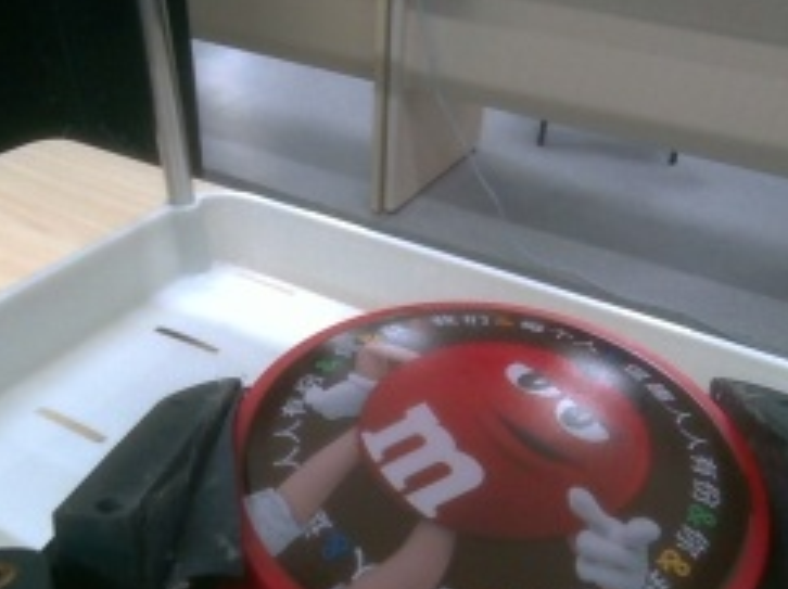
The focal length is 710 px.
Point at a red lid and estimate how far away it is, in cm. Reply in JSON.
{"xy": [503, 528], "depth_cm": 7.4}
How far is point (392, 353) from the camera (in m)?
0.10
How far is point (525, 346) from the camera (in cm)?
9.7
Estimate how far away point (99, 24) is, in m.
1.22
